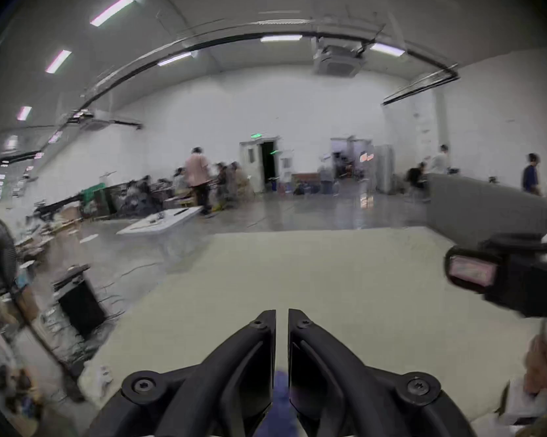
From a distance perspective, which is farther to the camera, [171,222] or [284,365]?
[171,222]

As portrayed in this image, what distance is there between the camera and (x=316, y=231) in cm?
145.7

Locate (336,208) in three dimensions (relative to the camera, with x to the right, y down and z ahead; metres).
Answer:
(1.496, -0.251, 4.320)

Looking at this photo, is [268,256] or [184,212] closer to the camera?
[268,256]

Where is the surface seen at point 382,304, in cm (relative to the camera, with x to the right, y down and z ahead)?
(42.7, 33.4, 60.0)

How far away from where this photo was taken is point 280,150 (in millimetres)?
6726

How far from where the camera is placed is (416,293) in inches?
23.99

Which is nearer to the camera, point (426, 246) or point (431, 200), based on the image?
point (426, 246)

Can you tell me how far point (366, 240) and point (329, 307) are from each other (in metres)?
0.743

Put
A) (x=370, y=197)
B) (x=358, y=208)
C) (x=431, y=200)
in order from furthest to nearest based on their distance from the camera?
(x=370, y=197)
(x=358, y=208)
(x=431, y=200)

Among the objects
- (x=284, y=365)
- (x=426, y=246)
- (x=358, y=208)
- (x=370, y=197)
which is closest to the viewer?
(x=284, y=365)

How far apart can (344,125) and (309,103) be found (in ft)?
5.125

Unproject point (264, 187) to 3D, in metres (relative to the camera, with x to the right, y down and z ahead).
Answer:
(-0.370, -1.211, 7.301)

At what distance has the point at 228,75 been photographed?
5907 millimetres

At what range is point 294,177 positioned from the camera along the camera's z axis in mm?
6583

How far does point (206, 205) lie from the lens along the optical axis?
4603 millimetres

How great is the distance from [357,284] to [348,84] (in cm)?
797.4

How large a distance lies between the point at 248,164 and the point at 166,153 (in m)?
3.635

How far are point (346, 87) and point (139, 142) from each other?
9092 millimetres

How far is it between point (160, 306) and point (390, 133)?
28.128 ft

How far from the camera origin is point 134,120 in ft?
19.489

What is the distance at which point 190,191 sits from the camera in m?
4.478

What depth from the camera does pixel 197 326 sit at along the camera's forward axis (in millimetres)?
575
